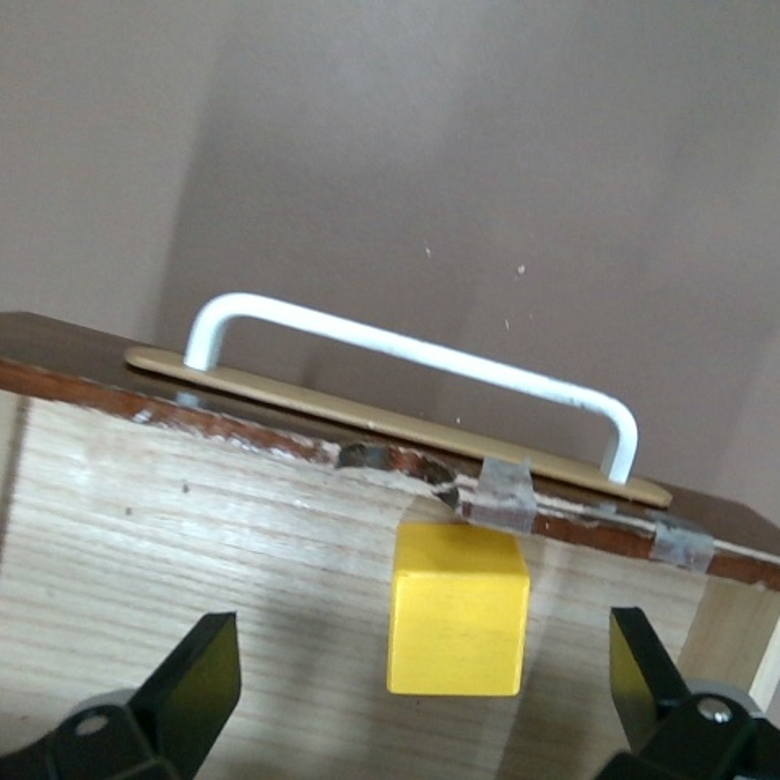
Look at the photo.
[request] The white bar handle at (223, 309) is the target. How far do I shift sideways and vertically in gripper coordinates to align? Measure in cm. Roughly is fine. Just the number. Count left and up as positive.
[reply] [7, 8]
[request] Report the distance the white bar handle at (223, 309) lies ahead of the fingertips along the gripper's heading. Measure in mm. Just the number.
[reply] 63
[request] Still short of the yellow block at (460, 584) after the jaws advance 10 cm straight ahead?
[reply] no
